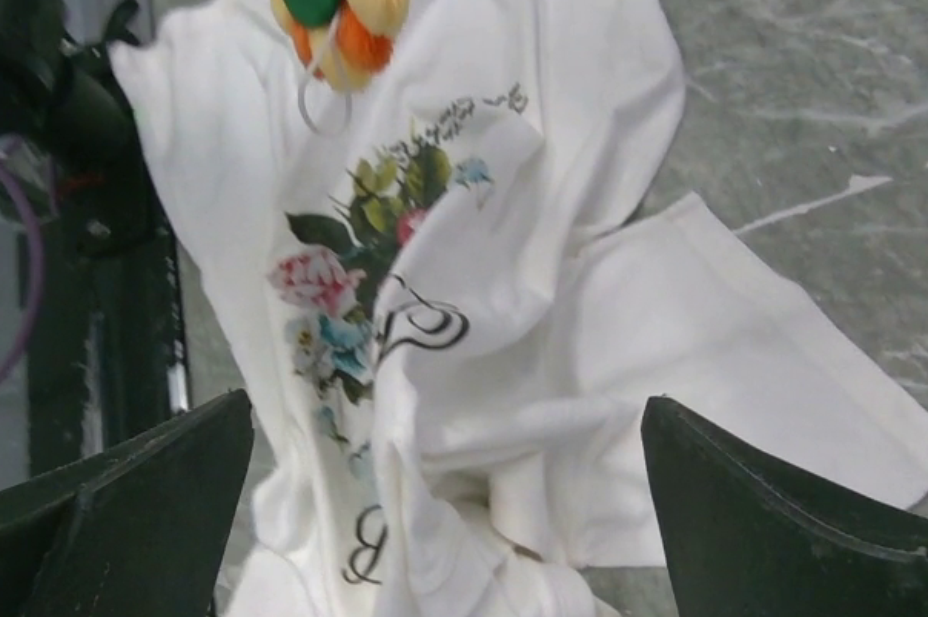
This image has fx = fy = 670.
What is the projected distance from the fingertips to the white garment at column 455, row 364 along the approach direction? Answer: Around 0.091m.
